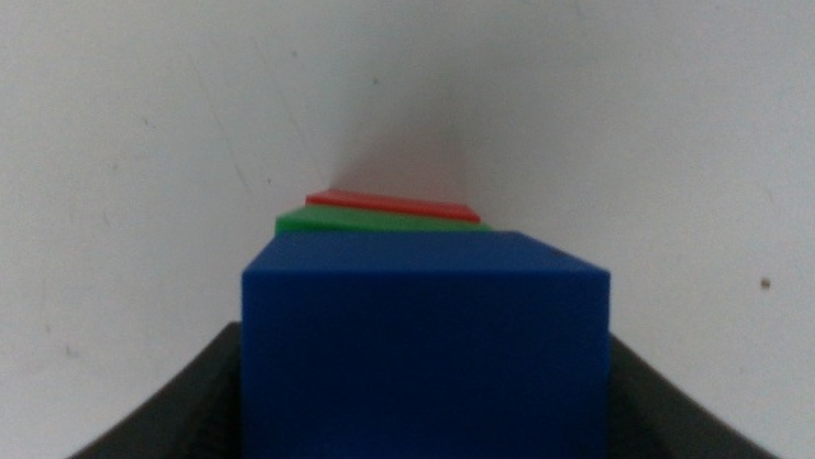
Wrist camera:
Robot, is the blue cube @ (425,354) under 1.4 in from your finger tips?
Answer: Yep
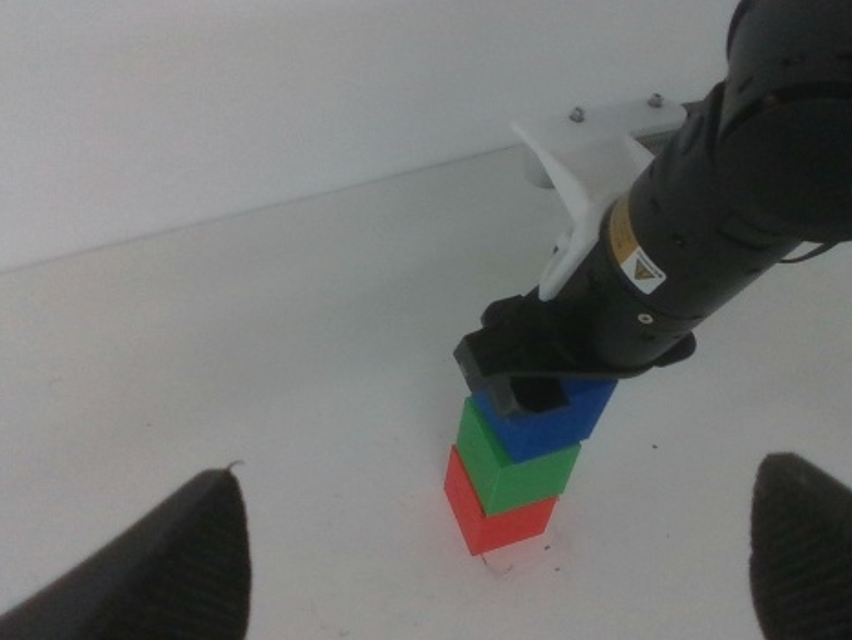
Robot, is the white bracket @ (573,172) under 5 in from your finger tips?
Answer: Nope
